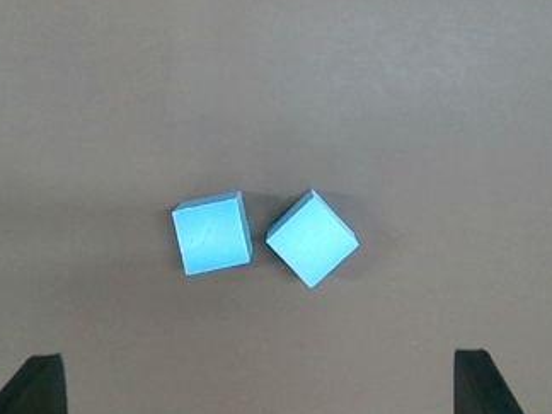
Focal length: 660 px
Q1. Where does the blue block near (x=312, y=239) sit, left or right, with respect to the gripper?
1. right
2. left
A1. 1

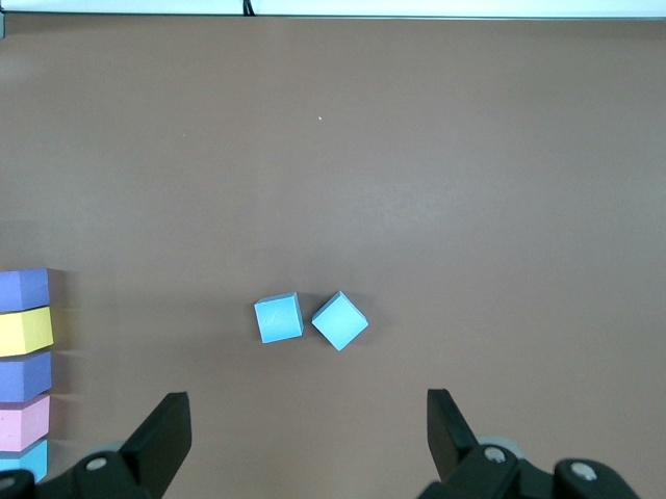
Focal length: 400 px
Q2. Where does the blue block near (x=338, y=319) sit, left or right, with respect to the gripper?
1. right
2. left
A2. 1

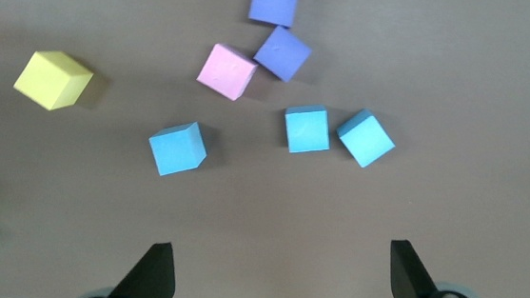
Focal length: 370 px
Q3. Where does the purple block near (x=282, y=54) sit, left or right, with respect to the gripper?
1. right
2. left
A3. 2

